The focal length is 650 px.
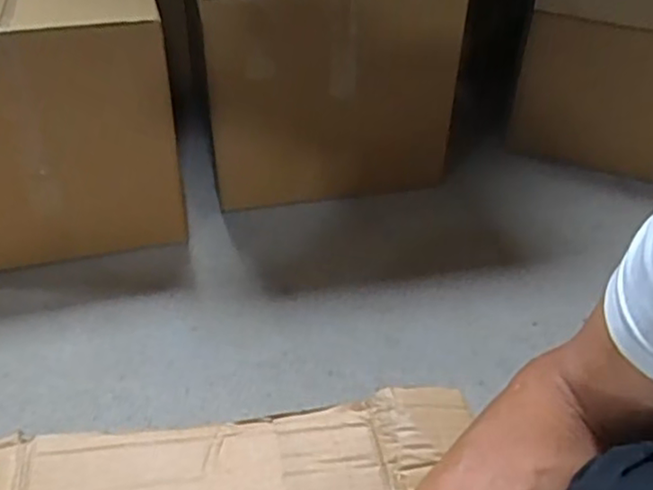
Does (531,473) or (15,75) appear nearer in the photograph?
(531,473)

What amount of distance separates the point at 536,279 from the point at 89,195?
2.364 ft

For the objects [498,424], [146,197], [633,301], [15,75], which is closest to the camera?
[633,301]

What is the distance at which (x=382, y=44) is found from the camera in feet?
3.578

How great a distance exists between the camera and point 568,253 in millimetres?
1139

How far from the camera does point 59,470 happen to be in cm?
42.1

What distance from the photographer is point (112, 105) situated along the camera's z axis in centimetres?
92.2

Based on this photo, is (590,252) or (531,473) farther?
(590,252)

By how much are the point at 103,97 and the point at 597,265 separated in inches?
31.54

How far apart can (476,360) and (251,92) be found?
0.591 meters

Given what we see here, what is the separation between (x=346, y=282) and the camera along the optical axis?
3.466 feet

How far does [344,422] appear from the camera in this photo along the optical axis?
1.561 feet

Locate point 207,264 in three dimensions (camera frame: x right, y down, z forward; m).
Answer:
(-0.202, 0.033, 1.079)

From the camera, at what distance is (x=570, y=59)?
133.3 centimetres

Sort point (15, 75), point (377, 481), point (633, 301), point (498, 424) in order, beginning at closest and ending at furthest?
point (633, 301) → point (498, 424) → point (377, 481) → point (15, 75)

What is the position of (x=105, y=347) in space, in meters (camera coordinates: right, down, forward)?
(-0.322, 0.149, 0.927)

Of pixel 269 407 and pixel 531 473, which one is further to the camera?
pixel 269 407

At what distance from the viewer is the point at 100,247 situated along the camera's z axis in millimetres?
1070

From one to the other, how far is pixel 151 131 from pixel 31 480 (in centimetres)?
66.9

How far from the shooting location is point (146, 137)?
3.242ft

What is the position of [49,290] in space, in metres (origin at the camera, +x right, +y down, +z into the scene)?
(-0.441, 0.073, 1.006)

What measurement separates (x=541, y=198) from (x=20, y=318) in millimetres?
940

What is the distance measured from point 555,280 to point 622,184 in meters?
0.335
